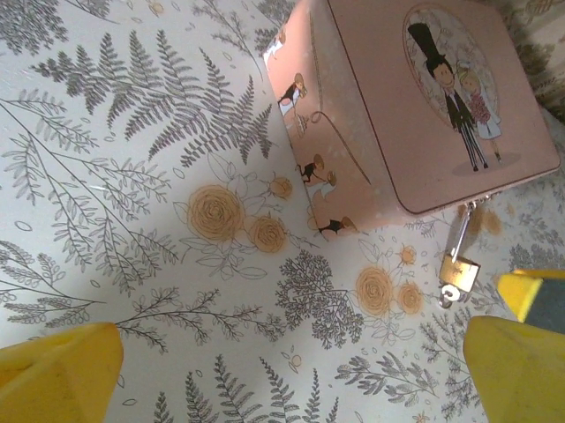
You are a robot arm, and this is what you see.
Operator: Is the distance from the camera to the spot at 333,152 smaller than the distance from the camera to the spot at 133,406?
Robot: no
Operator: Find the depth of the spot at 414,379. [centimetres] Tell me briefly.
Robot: 28.6 centimetres, roughly.
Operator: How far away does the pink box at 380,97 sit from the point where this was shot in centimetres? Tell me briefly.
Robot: The depth is 21.9 centimetres.
